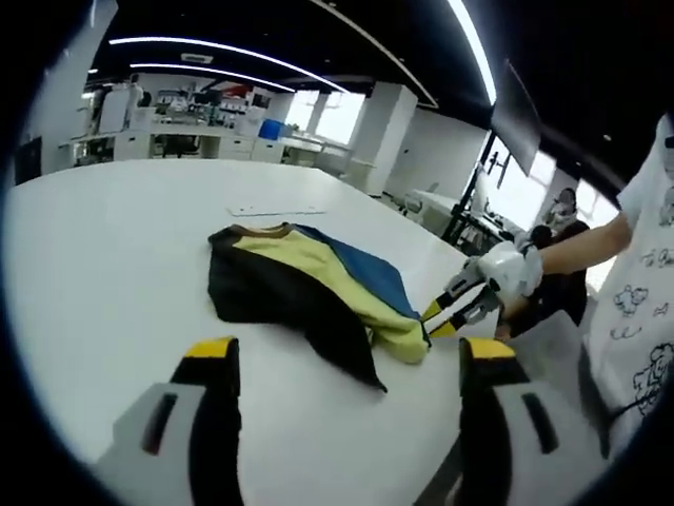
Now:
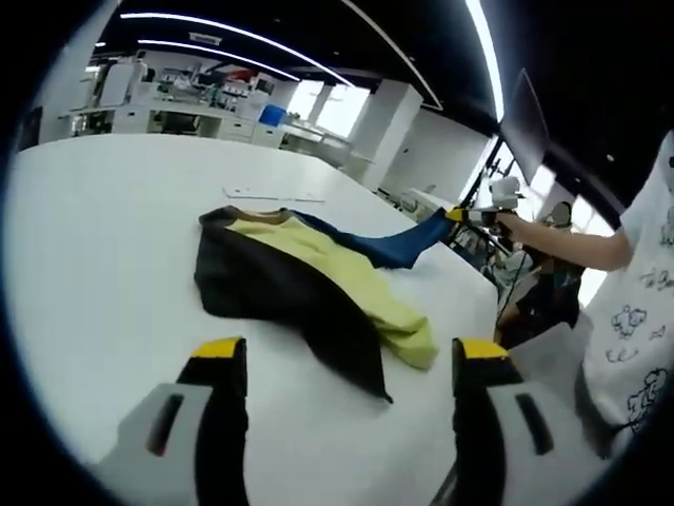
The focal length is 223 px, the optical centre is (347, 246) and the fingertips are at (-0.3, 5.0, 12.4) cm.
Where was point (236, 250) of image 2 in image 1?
[243, 265]
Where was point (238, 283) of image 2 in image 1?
[247, 293]
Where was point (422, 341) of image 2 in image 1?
[415, 337]
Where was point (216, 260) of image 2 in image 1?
[226, 275]
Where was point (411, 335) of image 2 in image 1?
[404, 333]
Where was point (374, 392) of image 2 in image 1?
[370, 383]
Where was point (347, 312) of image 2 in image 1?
[342, 314]
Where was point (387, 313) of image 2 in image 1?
[379, 313]
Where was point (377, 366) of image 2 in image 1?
[369, 362]
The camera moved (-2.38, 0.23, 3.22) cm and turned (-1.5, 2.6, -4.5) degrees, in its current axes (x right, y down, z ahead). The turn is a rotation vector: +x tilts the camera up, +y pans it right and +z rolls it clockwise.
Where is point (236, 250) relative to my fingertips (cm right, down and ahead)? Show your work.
Match in image 1: (243, 265)
Lens distortion: small
With the camera's turn undone = (243, 265) rotated by (1.5, -2.6, 4.5) degrees = (230, 251)
Disparity in x = 230 − 236 = -6 px, too small to triangulate
Depth ≈ 24.4 cm
Right of the camera ≈ -13.3 cm
Down from the camera ≈ 0.4 cm
Offset = (right, down, depth) − fingertips = (-13.3, 0.4, 24.4) − (-0.3, 5.0, 12.4) = (-13.0, -4.6, 12.0) cm
Would the fingertips close on that exact spot? no
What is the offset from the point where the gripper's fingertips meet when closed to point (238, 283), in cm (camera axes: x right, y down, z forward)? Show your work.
Match in image 1: (247, 293)
Lens distortion: small
With the camera's turn undone = (247, 293) rotated by (1.5, -2.6, 4.5) degrees = (232, 279)
Disparity in x = 232 − 238 = -6 px, too small to triangulate
Depth ≈ 21.9 cm
Right of the camera ≈ -11.8 cm
Down from the camera ≈ 3.9 cm
Offset = (right, down, depth) − fingertips = (-11.8, 3.9, 21.9) − (-0.3, 5.0, 12.4) = (-11.5, -1.1, 9.5) cm
Would the fingertips close on that exact spot? no
